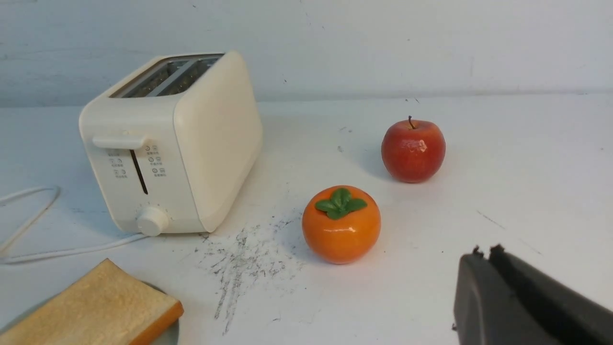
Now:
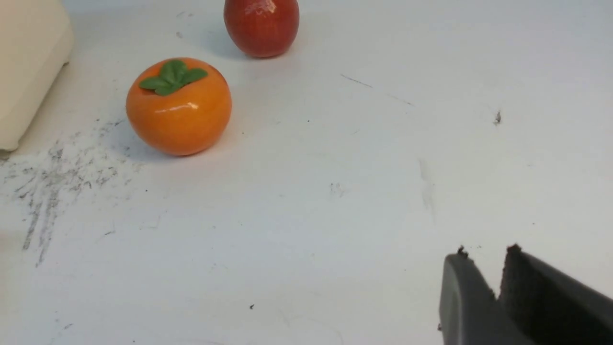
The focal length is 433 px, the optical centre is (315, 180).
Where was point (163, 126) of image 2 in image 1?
[328, 241]
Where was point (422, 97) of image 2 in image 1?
[553, 248]
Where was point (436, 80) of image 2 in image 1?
[569, 233]
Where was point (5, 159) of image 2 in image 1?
[206, 237]
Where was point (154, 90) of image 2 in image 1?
[326, 212]
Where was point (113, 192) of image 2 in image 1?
[280, 284]
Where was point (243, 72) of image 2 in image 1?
[389, 192]
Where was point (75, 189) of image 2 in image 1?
[254, 274]
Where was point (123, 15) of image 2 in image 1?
[297, 123]
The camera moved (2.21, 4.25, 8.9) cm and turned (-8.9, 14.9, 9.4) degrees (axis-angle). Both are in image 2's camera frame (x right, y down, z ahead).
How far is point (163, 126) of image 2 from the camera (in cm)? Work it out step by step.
Same point in image 1: (328, 241)
Lens distortion: small
With the camera's turn undone = (328, 241) rotated by (8.9, -14.9, -9.4) degrees = (219, 180)
Disparity in x = 219 − 163 = 56 px
Pixels from centre = 219 − 315 = -96 px
Depth = (focal length × move right − pixels from centre × move ahead) / disparity = (433 × 2.21 − (-96) × 8.9) / 56 = (956.93 − (-854.4)) / 56 = 1811.33 / 56 = 32.3 cm
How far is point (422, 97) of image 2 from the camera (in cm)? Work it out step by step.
Same point in image 1: (553, 248)
Lens distortion: small
With the camera's turn undone = (553, 248) rotated by (8.9, -14.9, -9.4) degrees = (423, 150)
Disparity in y = 150 − 97 = 53 px
Pixels from centre = 150 − 180 = -30 px
Depth = (focal length × move down − pixels from centre × move ahead) / disparity = (433 × 4.25 − (-30) × 8.9) / 53 = (1840.25 − (-267)) / 53 = 2107.25 / 53 = 39.8 cm
